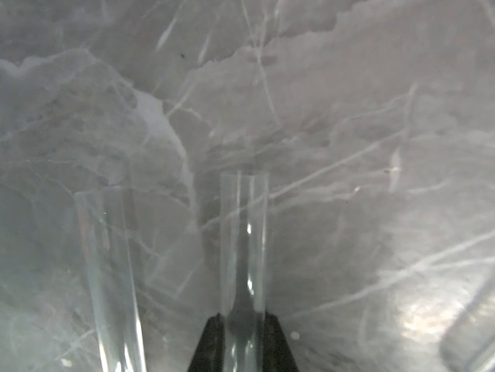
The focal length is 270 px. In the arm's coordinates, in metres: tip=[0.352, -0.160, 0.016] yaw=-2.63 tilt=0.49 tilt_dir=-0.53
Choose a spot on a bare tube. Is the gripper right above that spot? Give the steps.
Bare tube: pixel (245, 187)
Where the gripper would land: (252, 328)
Gap right in the picture: about -0.001 m
Gap up in the picture: about 0.045 m
Picture right, in the arm's axes = (cos(yaw), sin(yaw)) = (cos(-2.63), sin(-2.63)) = (-0.872, -0.490)
Picture up, in the arm's axes = (-sin(yaw), cos(yaw)) = (0.490, -0.872)
Move = gap right * picture right + gap up * picture up = -0.001 * (-0.872, -0.490) + 0.045 * (0.490, -0.872) = (0.023, -0.039) m
Goal = tip + move = (0.352, -0.160) + (0.023, -0.039) = (0.375, -0.199) m
Length of the move = sqrt(0.023^2 + (-0.039)^2) = 0.045 m
Lined up (within 0.02 m)? 0.045 >= 0.02, so no
